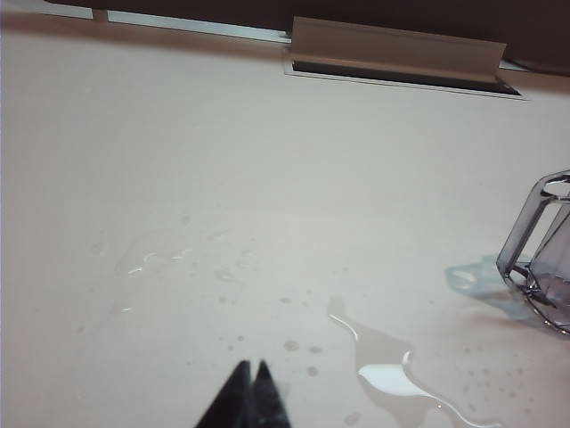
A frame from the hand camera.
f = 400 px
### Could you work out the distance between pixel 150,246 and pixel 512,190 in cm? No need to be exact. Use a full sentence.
Between pixel 150,246 and pixel 512,190, the distance is 35cm.

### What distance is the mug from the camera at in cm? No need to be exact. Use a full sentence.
From the lens, the mug is about 27cm away.

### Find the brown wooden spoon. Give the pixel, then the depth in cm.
This photo doesn't show any brown wooden spoon.

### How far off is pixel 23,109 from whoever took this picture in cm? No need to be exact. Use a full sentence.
In this image, the depth of pixel 23,109 is roughly 41cm.

